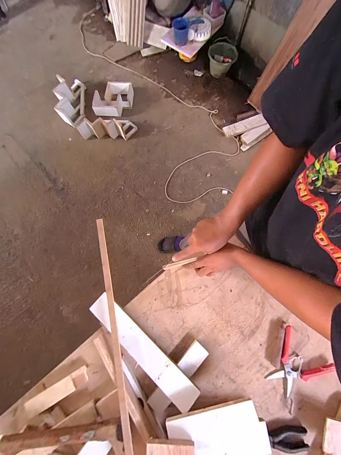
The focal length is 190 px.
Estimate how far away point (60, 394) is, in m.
0.500
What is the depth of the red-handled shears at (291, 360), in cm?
52.8
